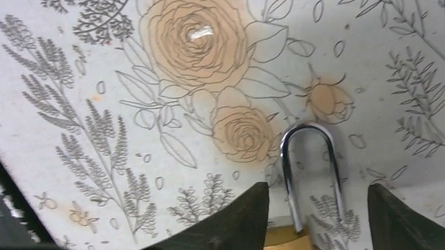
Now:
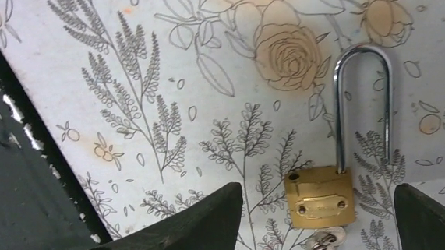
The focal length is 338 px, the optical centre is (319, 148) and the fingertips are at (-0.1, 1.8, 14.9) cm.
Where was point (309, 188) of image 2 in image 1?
out of view
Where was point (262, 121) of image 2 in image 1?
[223, 188]
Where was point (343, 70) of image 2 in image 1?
[289, 144]
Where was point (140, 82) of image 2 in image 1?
[110, 158]
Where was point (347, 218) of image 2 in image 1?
out of view
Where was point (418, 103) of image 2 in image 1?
[365, 170]
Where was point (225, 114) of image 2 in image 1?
[189, 183]
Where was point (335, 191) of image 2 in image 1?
out of view
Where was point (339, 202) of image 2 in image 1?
out of view
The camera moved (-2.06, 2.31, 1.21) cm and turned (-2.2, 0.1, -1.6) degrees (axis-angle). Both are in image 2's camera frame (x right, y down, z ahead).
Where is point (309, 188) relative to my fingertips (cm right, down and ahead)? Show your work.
Match in image 1: out of view, so can't triangulate
Depth ≈ 15.2 cm
Right of the camera = (x - centre x) × depth / focal length = (309 - 319) × 15.2 / 338 = -0.4 cm
Down from the camera = (y - centre y) × depth / focal length = (188 - 148) × 15.2 / 338 = 1.8 cm
From the fingertips = (right, down, depth) - fingertips = (-0.4, 1.8, 15.2) - (-0.1, 1.8, 14.9) = (-0.3, 0.0, 0.3) cm
If I closed now, would that point be between the fingertips? yes
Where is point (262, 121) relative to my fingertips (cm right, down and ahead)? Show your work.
Match in image 1: (223, 188)
Lens distortion: small
With the camera's turn undone = (223, 188) rotated by (2.2, -0.1, 1.6) degrees = (222, 172)
Shift in y = 172 - 121 = 51 px
Pixels from centre = 172 - 148 = 24 px
Depth = (focal length × move down - pixels from centre × move ahead) / shift = (338 × 2.31 - 24 × 1.21) / 51 = (780.78 - 29.04) / 51 = 751.74 / 51 = 14.7 cm
Right of the camera = (x - centre x) × depth / focal length = (262 - 319) × 14.7 / 338 = -2.5 cm
Down from the camera = (y - centre y) × depth / focal length = (121 - 148) × 14.7 / 338 = -1.2 cm
From the fingertips = (right, down, depth) - fingertips = (-2.5, -1.2, 14.7) - (-0.1, 1.8, 14.9) = (-2.4, -3.0, -0.2) cm
If I closed now, would that point be between the fingertips? no
